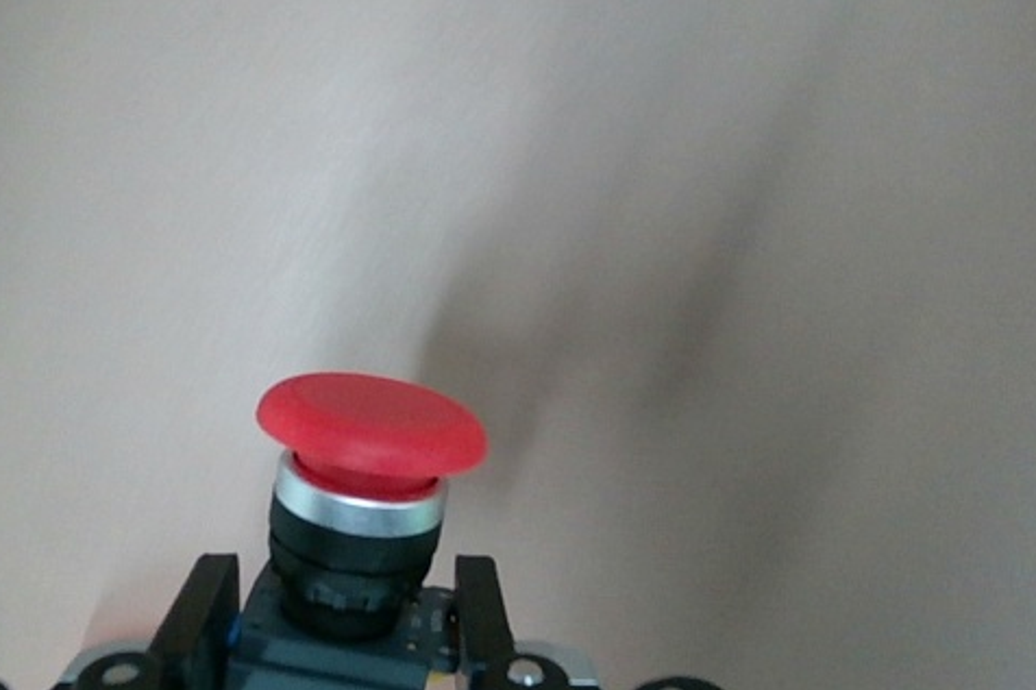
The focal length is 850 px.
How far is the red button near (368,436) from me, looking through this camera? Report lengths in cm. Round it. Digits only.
13
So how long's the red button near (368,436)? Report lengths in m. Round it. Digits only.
0.04
